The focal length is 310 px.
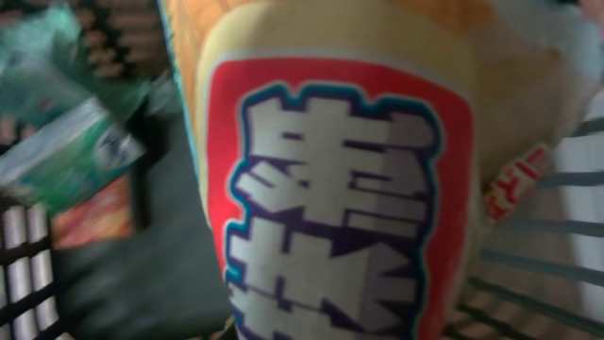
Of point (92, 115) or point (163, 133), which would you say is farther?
point (163, 133)

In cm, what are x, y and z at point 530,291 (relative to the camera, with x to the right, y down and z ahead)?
(17.6, 9.4, 23.6)

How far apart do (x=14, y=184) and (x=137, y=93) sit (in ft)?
0.35

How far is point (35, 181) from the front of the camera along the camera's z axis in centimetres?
18.9

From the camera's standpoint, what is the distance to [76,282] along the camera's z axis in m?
0.25

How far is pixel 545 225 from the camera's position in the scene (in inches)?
9.20

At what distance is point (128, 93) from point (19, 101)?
0.08 m

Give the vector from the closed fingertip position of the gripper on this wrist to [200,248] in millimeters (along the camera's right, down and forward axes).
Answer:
(-96, 39, 188)

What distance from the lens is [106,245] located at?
261mm

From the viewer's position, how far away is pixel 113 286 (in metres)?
0.26

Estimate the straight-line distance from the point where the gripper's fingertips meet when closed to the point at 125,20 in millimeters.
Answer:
197

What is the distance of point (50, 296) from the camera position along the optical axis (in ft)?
0.76

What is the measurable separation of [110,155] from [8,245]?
8.4 centimetres

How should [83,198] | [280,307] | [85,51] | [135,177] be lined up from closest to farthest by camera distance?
1. [280,307]
2. [85,51]
3. [83,198]
4. [135,177]

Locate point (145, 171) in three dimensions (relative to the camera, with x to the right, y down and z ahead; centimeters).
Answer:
(-14.3, 0.1, 27.4)

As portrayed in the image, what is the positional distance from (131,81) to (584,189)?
35.6 cm

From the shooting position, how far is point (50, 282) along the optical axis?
233mm

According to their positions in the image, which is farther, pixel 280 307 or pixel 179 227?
pixel 179 227

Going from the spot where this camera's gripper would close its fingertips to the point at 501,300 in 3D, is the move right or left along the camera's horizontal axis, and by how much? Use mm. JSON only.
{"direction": "right", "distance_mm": 156}

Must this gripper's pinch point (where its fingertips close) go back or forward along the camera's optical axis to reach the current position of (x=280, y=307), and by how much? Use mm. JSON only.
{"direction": "back", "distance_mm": 34}

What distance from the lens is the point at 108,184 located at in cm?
23.4

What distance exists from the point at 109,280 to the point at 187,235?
2.84 inches

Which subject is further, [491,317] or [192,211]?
[192,211]

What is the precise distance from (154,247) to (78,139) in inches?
4.66

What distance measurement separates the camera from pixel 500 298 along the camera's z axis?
24.1 cm

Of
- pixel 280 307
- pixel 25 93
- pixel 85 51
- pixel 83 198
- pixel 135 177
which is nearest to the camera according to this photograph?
pixel 280 307

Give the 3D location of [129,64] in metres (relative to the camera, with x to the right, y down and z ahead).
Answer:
(-0.140, -0.085, 0.243)
